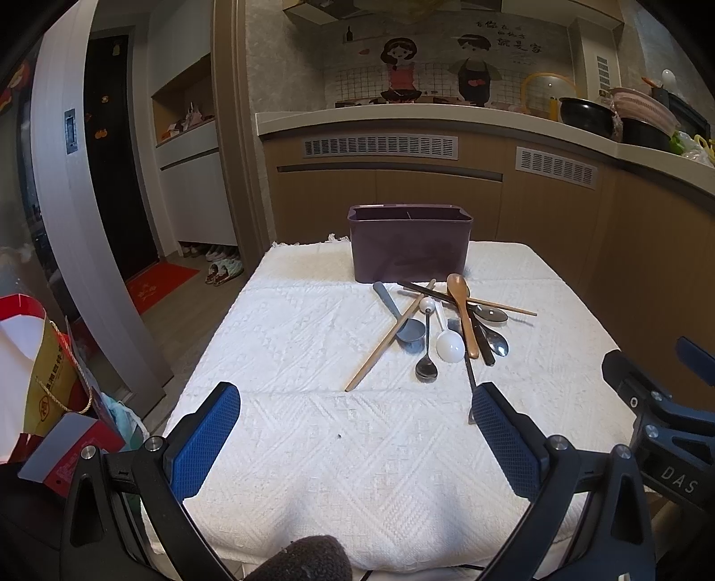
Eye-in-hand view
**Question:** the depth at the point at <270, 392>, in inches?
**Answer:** Estimated at 10.8 in.

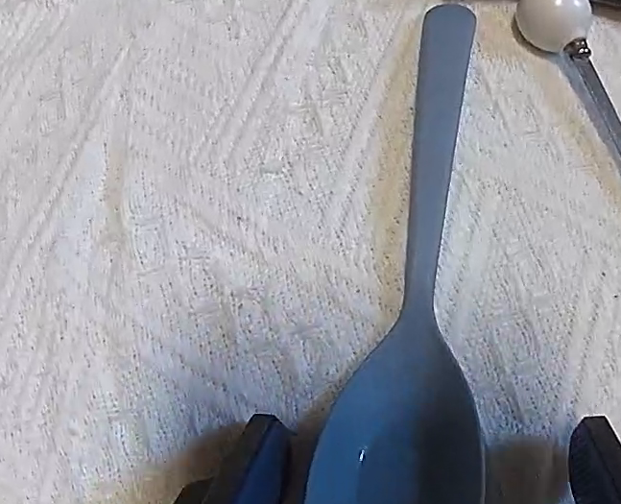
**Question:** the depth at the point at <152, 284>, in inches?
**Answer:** Estimated at 5.5 in.

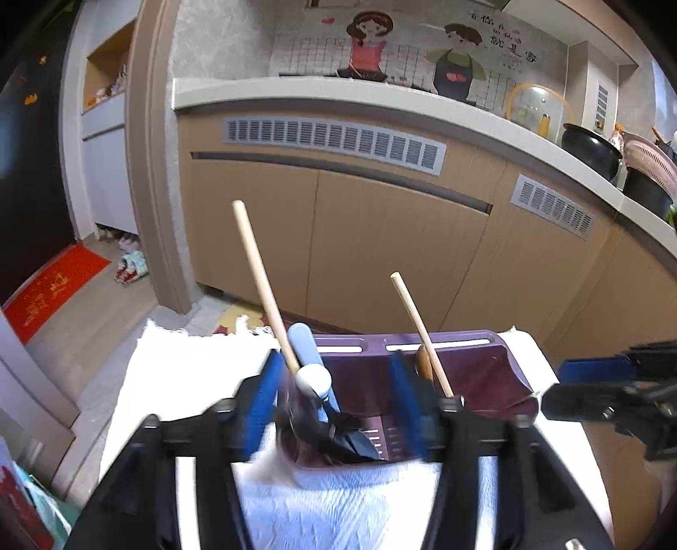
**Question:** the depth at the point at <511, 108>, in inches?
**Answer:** Estimated at 28.6 in.

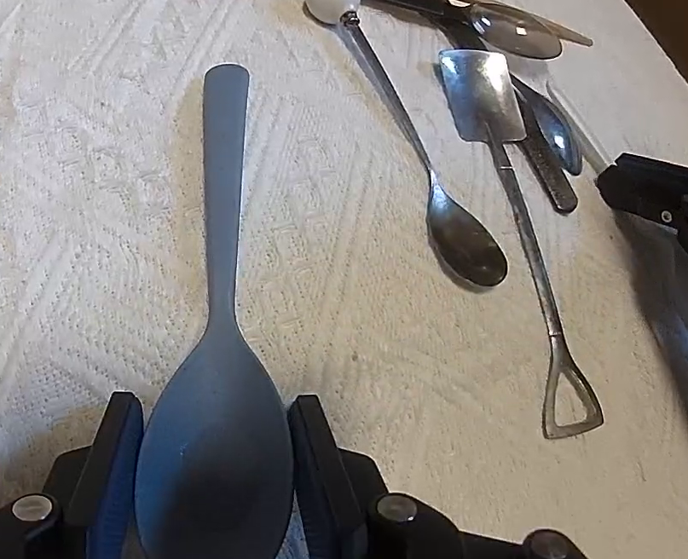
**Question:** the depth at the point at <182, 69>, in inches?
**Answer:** Estimated at 6.5 in.

